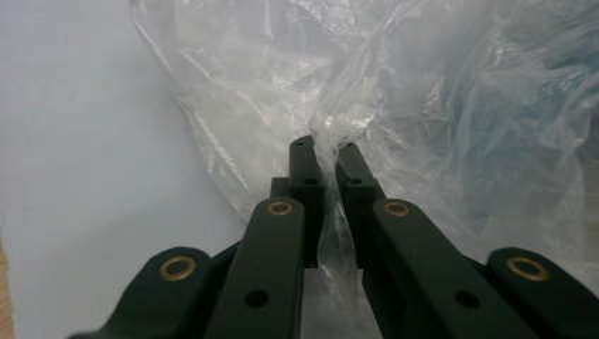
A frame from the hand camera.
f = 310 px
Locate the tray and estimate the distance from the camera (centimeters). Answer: I can't see the tray here.
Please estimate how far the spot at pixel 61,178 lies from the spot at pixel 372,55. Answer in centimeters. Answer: around 12.4 cm
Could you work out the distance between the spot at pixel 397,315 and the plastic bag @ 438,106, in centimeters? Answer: around 9.0 cm
